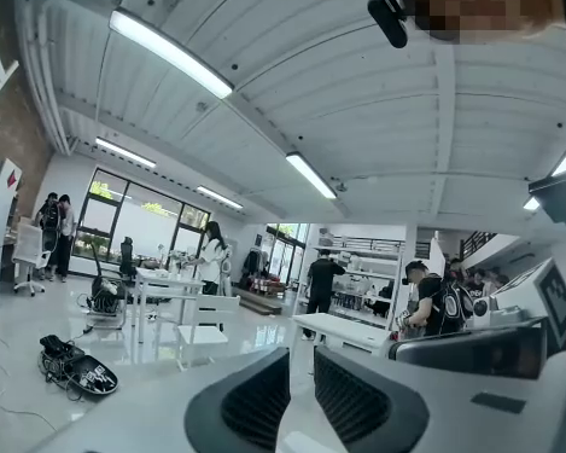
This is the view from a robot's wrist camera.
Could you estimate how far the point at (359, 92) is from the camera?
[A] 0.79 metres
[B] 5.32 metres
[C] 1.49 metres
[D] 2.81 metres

C

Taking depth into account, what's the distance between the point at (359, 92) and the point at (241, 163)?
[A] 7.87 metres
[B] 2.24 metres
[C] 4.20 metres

B

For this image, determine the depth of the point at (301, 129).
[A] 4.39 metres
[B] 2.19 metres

B

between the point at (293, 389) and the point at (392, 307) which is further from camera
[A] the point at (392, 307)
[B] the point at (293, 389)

A

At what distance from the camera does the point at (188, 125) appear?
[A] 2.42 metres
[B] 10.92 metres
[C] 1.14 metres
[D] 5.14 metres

A

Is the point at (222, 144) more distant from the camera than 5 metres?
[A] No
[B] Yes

A

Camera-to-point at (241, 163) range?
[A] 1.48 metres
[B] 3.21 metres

B

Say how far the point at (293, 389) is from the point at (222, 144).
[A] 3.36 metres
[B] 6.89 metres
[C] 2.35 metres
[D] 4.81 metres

A

